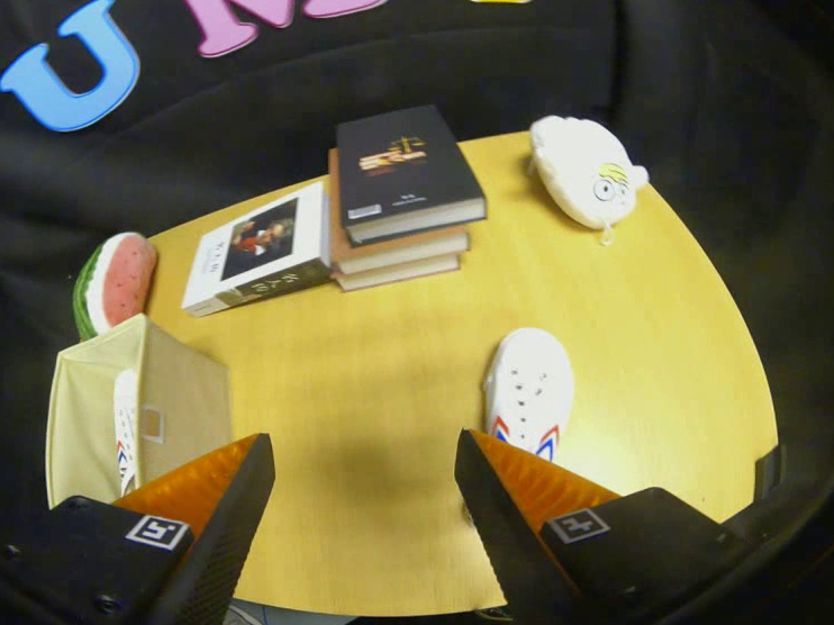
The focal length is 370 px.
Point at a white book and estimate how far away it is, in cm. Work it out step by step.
Pixel: (449, 262)
Opposite edges: (338, 284), (457, 260)
Size in the image = sqrt((457 - 338)^2 + (284 - 260)^2) = 121 px
True size: about 16.1 cm
Depth = focal length * true size / size in the image = 370 * 16.1 / 121 = 49.2 cm
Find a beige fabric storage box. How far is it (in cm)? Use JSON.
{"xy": [183, 388], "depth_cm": 37.1}
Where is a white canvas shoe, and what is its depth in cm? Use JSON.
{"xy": [528, 386], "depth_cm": 30.7}
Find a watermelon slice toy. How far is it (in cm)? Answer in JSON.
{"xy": [114, 281], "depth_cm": 54.2}
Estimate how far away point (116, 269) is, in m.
0.556
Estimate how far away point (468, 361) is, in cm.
39.4
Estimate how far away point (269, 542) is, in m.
0.330
